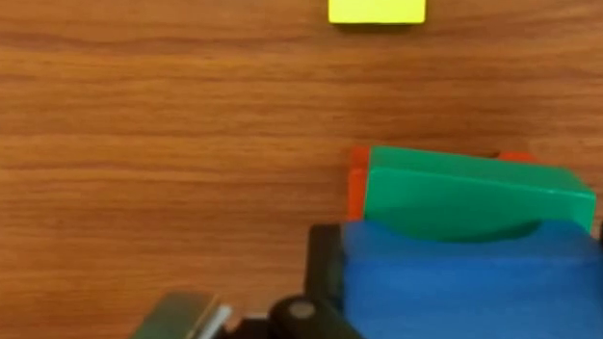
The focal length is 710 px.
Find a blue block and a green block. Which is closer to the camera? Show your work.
Blue block: pixel (475, 309), depth ≈ 15.8 cm
Green block: pixel (456, 198), depth ≈ 17.8 cm
Depths: 15.8 < 17.8
Closer: blue block
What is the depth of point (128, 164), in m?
0.254
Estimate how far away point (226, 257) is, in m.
0.263
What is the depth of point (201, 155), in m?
0.252
